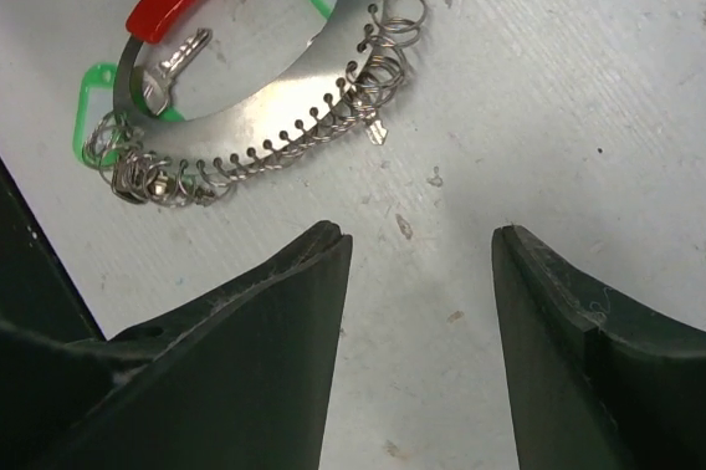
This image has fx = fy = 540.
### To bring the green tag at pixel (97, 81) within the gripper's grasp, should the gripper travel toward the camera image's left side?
yes

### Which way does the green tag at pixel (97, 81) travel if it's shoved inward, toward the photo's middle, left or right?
right

